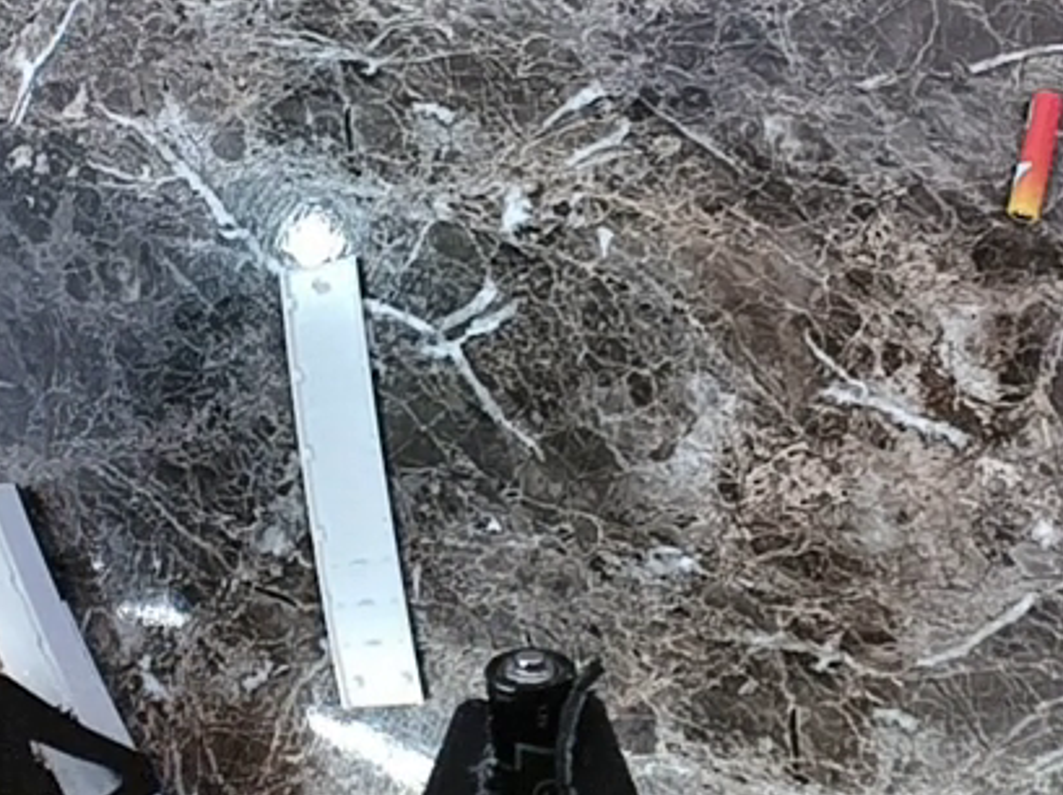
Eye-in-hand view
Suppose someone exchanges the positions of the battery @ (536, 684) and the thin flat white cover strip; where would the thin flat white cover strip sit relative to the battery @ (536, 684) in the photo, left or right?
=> right
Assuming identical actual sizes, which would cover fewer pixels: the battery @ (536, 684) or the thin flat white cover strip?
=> the thin flat white cover strip
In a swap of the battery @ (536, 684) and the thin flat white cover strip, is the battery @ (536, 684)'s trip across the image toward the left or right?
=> left
